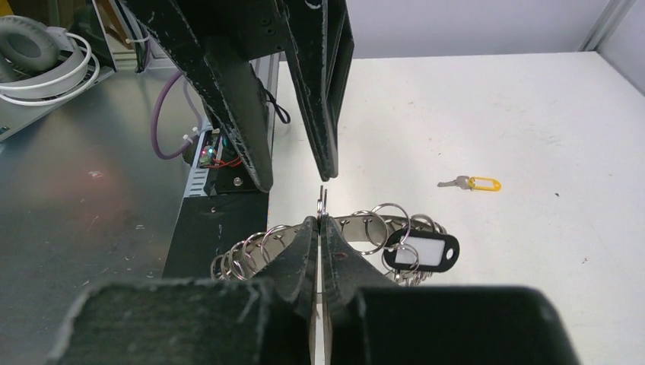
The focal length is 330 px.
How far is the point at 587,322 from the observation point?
36.2 centimetres

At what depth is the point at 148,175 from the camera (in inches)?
20.20

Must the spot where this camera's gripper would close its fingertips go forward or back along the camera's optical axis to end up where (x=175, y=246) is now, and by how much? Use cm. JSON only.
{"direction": "forward", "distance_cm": 28.4}

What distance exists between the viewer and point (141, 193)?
1.609 ft

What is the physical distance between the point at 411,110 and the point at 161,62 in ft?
1.780

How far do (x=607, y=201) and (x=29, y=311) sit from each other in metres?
0.769

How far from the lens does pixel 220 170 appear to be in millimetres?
509

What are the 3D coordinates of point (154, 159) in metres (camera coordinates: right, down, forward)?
(-0.277, -0.043, 0.535)

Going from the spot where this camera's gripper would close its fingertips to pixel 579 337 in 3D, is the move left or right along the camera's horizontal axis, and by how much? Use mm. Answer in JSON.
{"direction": "right", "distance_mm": 278}

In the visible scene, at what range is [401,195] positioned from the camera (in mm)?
479

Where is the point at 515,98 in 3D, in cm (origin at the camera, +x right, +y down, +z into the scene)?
(36.4, -16.5, 61.8)

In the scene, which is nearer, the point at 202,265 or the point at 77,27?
the point at 202,265

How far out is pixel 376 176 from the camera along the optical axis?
1.651 feet

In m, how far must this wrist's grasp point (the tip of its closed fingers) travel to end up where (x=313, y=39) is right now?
0.077

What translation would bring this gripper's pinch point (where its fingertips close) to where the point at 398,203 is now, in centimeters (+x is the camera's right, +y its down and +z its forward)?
(10.9, 0.8, 32.2)

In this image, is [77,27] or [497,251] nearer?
[497,251]

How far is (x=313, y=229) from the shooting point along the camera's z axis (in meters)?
0.125

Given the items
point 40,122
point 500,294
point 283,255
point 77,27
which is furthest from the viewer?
point 77,27

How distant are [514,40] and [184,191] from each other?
788mm

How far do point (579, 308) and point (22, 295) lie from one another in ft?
2.164

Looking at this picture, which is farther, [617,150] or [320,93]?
[617,150]

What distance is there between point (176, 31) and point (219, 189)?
0.380 meters

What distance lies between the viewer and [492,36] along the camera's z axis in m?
0.756

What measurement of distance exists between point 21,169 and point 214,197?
1.088 ft

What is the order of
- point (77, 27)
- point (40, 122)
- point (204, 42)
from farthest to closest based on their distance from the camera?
point (77, 27), point (40, 122), point (204, 42)

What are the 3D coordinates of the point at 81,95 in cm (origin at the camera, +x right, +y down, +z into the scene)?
(-47.8, -17.8, 64.3)

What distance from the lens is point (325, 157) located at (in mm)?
160
